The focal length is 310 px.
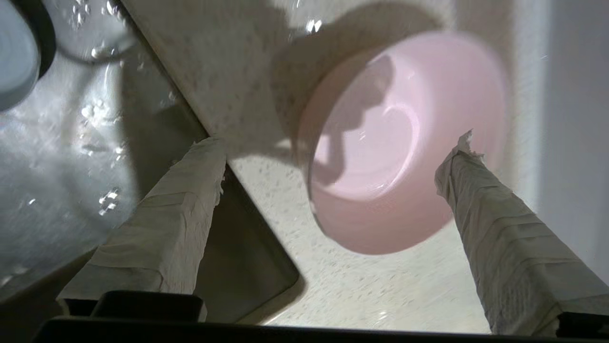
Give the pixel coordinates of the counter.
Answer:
(266, 95)

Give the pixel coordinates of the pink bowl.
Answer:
[400,143]

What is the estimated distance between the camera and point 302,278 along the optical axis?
23.9 cm
